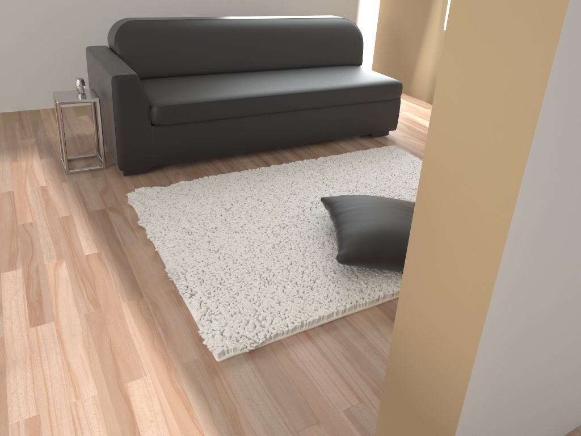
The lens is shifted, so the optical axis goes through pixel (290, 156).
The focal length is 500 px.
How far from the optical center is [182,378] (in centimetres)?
171

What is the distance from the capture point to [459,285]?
1.11 metres

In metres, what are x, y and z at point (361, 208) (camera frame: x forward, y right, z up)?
(2.46, 0.35, -0.26)

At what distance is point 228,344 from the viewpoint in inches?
71.3

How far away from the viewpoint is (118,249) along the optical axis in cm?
239

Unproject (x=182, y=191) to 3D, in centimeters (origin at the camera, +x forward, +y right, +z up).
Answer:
(291, -63, -20)

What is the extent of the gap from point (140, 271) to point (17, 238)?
0.69 meters

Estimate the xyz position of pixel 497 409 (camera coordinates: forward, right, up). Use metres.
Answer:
(1.26, 0.52, -0.64)

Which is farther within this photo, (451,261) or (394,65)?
(394,65)

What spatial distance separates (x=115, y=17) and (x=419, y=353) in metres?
3.86

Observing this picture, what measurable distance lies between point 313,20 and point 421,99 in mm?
1617

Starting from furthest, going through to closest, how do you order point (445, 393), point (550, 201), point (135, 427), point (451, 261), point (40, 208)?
1. point (40, 208)
2. point (135, 427)
3. point (445, 393)
4. point (451, 261)
5. point (550, 201)

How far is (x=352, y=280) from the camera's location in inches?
87.3

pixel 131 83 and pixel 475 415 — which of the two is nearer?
pixel 475 415

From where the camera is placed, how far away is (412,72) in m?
5.22

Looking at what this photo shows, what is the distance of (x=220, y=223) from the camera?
8.52 ft

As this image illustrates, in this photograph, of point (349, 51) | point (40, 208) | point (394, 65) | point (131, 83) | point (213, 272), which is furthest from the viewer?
point (394, 65)

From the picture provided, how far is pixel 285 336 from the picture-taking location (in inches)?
75.1

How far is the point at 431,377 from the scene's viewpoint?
1238 mm

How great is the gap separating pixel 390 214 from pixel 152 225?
120cm

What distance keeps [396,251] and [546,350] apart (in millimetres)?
965

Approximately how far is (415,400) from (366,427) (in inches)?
13.9

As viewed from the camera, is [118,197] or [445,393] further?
[118,197]
